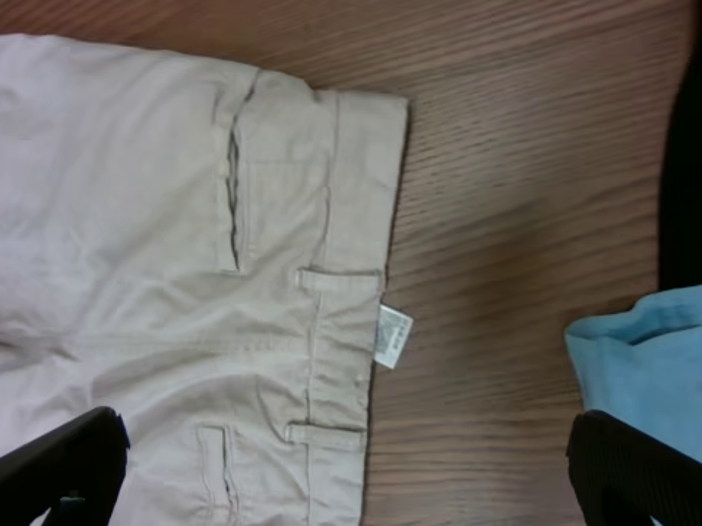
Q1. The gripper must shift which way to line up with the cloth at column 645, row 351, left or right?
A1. right

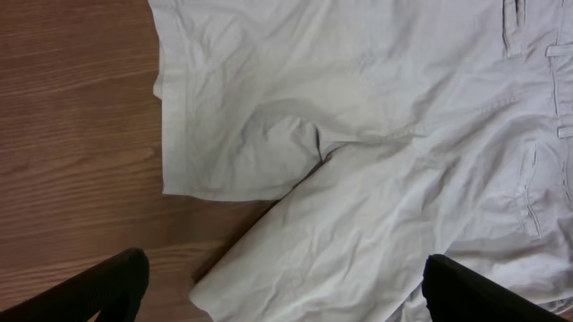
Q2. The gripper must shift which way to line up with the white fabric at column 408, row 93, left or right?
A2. right

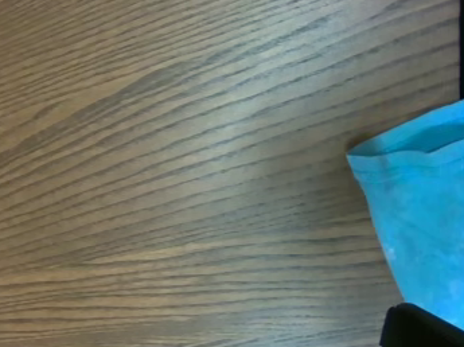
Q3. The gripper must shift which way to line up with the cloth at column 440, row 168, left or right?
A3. right

